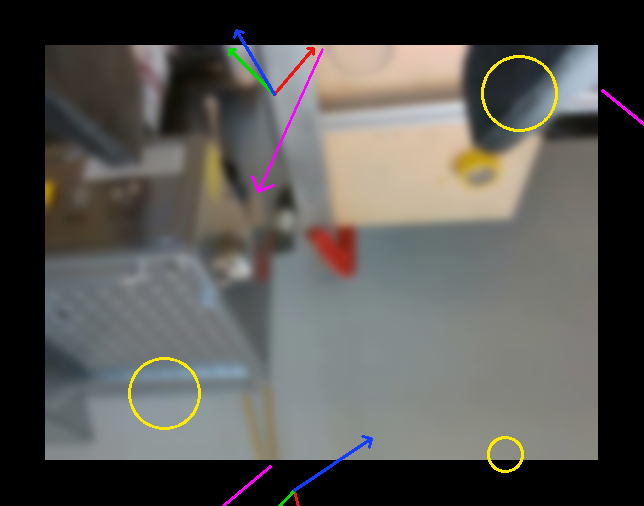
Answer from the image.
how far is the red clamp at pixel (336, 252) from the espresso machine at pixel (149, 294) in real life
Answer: 18.7 in
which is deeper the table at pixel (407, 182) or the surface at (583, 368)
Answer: the surface at (583, 368)
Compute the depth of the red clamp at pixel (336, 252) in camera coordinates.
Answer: 31.8 in
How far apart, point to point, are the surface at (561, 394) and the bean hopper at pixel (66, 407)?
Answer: 34.0 in
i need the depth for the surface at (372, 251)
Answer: 46.0 in
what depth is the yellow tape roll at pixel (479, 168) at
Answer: 27.8 in
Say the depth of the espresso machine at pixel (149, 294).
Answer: 14.0 in
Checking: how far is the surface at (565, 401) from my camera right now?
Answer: 37.9 in
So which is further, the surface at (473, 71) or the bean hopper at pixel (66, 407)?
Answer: the bean hopper at pixel (66, 407)
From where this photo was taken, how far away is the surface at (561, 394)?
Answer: 38.3 in
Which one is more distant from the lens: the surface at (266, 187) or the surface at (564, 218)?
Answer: the surface at (564, 218)
